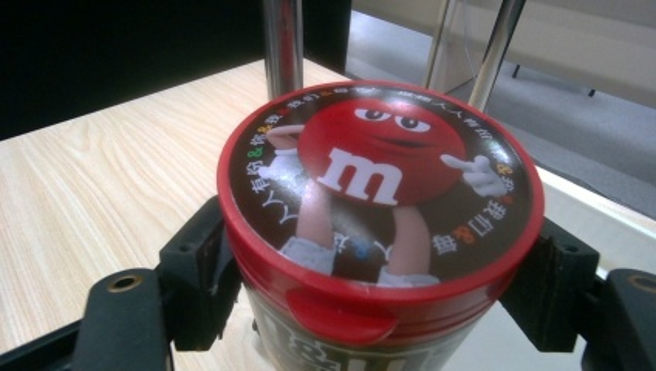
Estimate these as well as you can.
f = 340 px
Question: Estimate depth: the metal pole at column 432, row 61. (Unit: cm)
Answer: 171.2 centimetres

